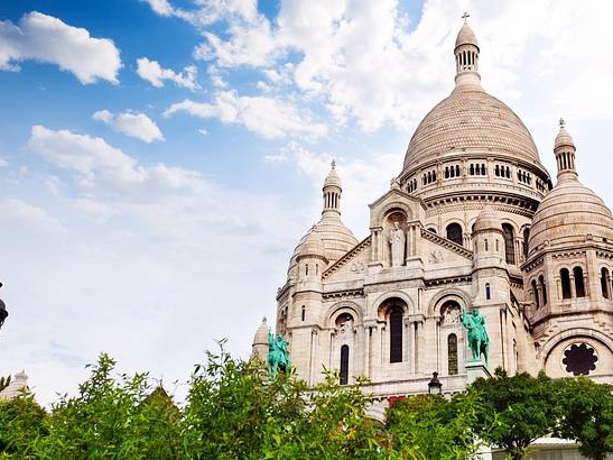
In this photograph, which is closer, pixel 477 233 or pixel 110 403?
pixel 110 403

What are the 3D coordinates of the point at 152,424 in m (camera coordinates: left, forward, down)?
(2.64, 13.62, 3.35)

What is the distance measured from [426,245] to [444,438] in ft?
101

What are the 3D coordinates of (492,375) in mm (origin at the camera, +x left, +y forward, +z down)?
(-9220, 38575, 7194)

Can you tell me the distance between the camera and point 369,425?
521 inches

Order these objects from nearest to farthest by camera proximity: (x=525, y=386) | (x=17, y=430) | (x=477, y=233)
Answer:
(x=17, y=430) < (x=525, y=386) < (x=477, y=233)

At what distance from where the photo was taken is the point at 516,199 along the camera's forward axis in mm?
57708

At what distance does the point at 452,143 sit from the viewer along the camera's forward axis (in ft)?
202

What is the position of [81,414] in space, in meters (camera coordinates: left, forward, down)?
(4.34, 15.29, 3.56)

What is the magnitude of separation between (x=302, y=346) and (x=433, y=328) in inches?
296

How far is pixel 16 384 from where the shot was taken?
4846 cm

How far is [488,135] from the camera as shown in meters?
61.5

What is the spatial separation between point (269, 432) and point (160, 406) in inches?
99.4

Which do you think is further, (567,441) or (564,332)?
(564,332)

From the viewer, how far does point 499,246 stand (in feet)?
140

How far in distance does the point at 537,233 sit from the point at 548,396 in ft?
72.5

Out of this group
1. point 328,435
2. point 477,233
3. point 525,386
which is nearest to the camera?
point 328,435

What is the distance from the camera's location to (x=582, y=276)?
156 ft

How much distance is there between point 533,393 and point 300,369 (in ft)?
50.9

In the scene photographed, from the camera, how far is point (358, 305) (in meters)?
44.5

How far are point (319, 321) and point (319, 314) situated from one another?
16.6 inches

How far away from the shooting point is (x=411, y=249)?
4401cm
